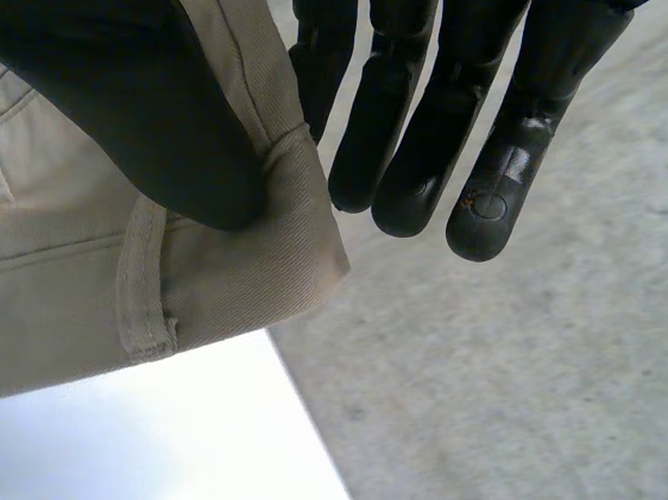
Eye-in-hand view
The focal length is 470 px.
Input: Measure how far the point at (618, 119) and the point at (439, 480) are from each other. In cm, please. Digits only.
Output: 55.3
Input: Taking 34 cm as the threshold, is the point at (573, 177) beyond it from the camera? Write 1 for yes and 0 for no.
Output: 1
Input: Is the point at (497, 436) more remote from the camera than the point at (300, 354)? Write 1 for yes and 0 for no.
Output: 0
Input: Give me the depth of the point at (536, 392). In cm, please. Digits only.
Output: 62.4
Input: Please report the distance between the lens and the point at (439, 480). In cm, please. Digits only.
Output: 66.5
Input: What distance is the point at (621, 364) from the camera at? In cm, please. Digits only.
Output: 58.9
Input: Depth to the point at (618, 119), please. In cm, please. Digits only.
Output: 61.5
